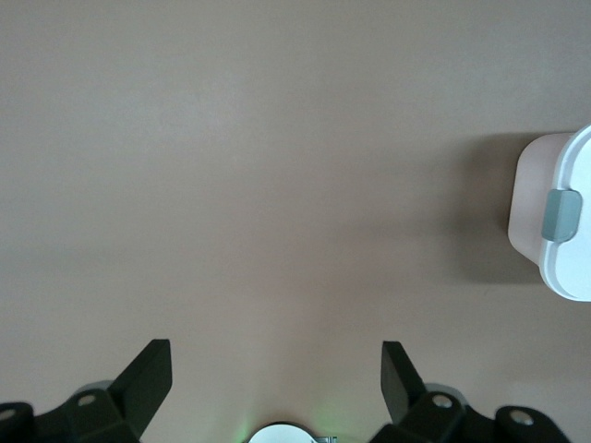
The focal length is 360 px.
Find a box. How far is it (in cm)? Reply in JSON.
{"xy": [554, 222], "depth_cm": 43.8}
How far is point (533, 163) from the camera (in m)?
0.512
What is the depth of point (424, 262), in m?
0.621
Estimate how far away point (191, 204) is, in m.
0.604
